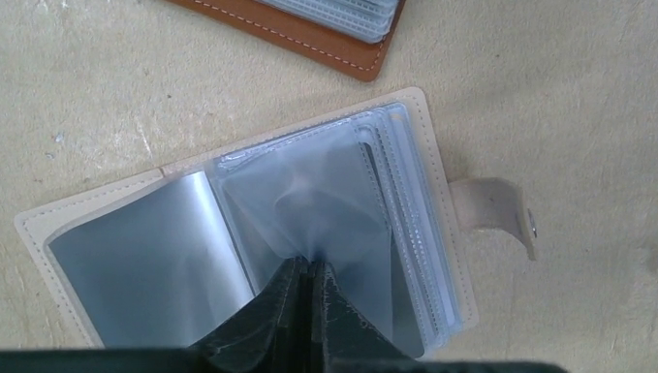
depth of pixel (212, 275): 15.8 centimetres.
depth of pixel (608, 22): 15.8 centimetres.
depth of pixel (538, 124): 16.5 centimetres.
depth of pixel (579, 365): 19.0 centimetres.
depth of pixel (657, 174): 17.2 centimetres.
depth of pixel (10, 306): 17.0 centimetres.
